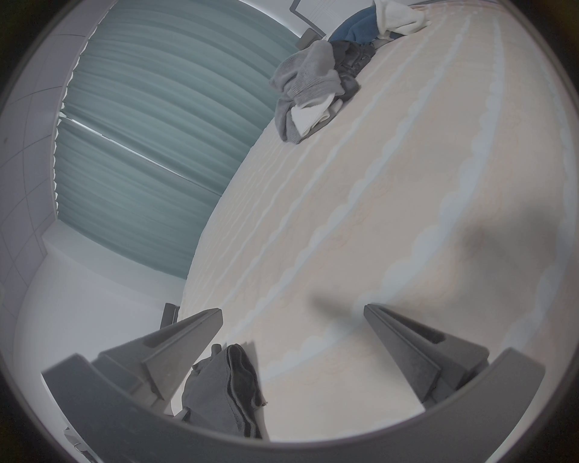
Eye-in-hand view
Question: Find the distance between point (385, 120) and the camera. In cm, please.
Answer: Roughly 13.3 centimetres

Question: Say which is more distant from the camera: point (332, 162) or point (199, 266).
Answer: Point (199, 266)

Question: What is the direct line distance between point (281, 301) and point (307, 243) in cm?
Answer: Roughly 6.7 centimetres

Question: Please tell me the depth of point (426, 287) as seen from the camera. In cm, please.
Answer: Roughly 6.7 centimetres

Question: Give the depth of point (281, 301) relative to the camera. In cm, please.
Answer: Roughly 15.7 centimetres

